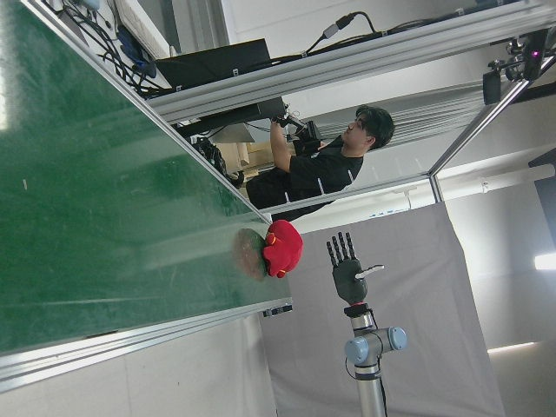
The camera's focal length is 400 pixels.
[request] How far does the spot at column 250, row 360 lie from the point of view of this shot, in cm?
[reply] The depth of the spot at column 250, row 360 is 154.8 centimeters.
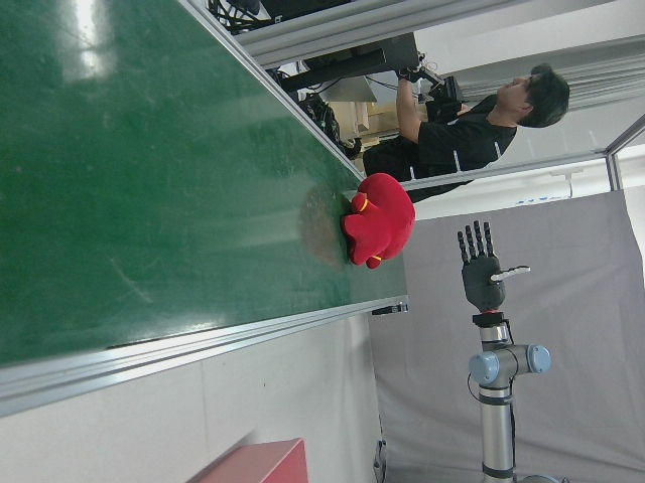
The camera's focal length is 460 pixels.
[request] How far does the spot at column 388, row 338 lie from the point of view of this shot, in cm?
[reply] The depth of the spot at column 388, row 338 is 180.8 centimeters.
